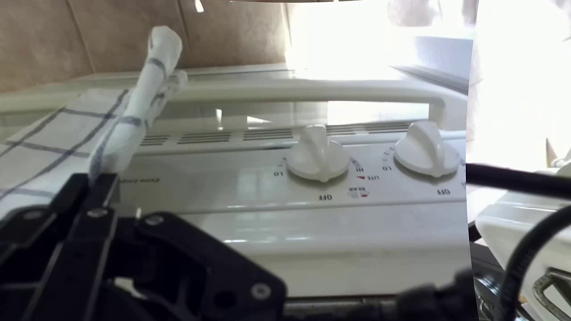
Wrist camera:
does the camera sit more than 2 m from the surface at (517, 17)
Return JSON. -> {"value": false}
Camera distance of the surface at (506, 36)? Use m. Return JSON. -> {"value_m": 0.834}
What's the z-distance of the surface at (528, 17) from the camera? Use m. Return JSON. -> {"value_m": 0.824}
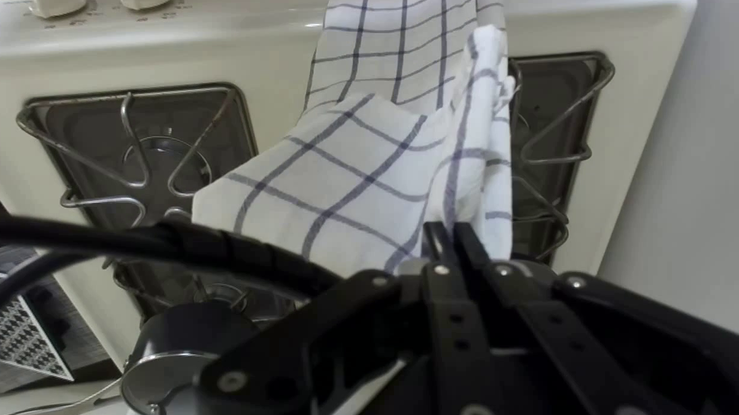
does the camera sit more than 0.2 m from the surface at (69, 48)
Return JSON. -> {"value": true}
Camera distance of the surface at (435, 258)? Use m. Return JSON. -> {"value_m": 0.142}
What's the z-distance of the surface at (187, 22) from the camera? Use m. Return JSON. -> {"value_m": 0.428}
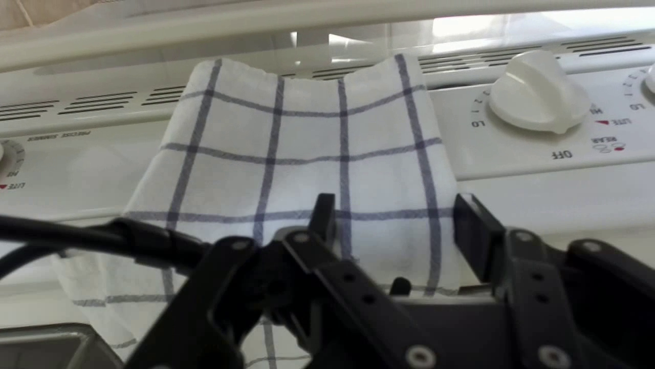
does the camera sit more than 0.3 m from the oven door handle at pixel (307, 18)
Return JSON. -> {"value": false}
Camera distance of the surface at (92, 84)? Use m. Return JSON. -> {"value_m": 0.315}
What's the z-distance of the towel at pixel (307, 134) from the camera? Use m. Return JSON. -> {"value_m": 0.215}
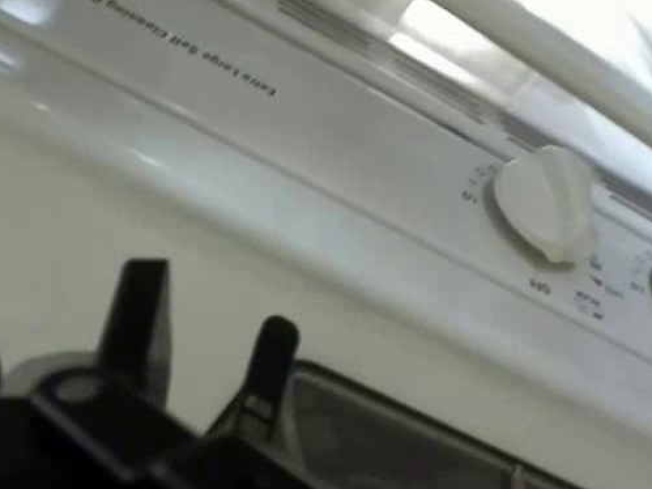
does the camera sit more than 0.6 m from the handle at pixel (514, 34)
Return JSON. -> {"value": false}
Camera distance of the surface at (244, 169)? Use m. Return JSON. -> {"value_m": 0.335}
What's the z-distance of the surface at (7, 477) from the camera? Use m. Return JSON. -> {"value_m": 0.109}
